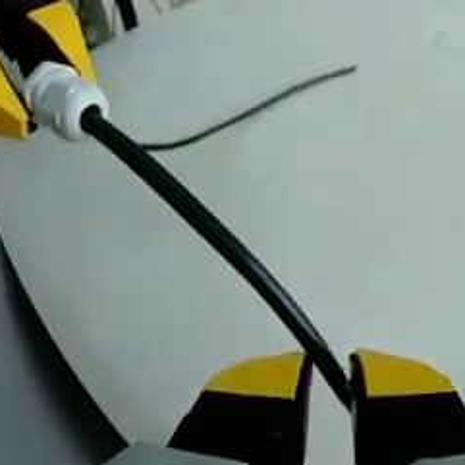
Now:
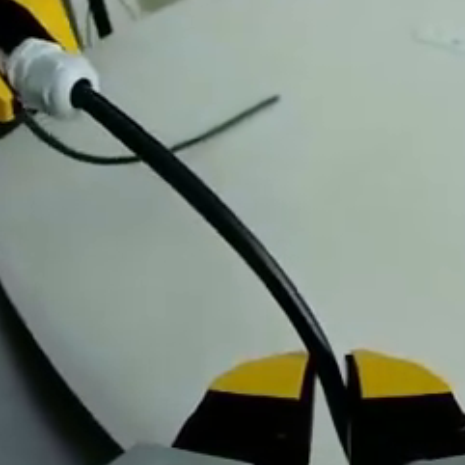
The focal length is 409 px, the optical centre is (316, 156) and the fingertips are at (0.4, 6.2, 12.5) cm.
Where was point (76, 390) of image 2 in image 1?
[82, 379]
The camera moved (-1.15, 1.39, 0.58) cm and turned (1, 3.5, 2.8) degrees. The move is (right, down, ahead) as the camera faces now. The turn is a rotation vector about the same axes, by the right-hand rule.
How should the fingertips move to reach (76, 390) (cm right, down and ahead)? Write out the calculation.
In image 1: (82, 379)
Lens distortion: too large to triangulate
Estimated depth ≈ 20.5 cm
Right of the camera ≈ -16.0 cm
Down from the camera ≈ 15.6 cm
Offset = (right, down, depth) - fingertips = (-16.0, 15.6, 20.5) - (0.4, 6.2, 12.5) = (-16.4, 9.4, 8.0) cm
Between the fingers? no
